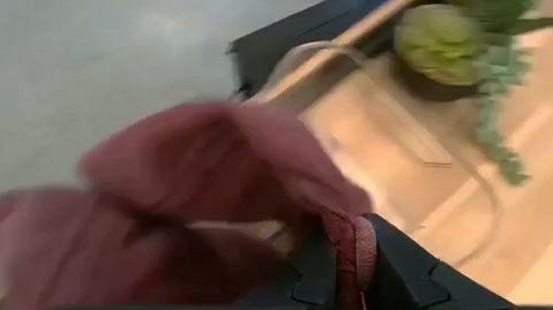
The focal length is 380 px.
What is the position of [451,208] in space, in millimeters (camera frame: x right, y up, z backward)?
(155, -47, -314)

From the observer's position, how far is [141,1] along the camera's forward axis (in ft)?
4.486

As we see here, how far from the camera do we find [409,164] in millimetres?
325

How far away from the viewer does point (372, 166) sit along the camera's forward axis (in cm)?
32.4

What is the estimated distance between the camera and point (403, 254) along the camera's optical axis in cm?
7.3

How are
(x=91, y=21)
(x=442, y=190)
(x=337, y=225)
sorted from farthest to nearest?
1. (x=91, y=21)
2. (x=442, y=190)
3. (x=337, y=225)

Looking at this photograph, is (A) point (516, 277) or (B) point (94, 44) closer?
(A) point (516, 277)

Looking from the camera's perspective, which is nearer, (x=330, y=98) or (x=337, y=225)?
(x=337, y=225)

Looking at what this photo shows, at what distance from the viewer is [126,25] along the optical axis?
1334mm

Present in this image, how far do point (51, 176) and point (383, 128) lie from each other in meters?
1.113

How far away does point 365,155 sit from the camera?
0.327 m

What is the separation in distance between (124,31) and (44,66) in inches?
10.48

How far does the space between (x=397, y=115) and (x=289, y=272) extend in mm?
298

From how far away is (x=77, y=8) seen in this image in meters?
1.349

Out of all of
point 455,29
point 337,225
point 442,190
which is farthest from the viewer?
point 442,190

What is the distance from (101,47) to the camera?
4.269 feet

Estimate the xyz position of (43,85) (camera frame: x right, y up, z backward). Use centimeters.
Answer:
(-72.3, 21.5, -124.9)

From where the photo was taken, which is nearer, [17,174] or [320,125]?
[320,125]

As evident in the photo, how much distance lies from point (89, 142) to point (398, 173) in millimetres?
1098

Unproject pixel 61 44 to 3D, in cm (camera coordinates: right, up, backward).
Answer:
(-69.3, 36.0, -129.9)

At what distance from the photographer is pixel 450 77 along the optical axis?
29.6 centimetres

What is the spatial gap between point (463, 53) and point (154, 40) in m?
1.213
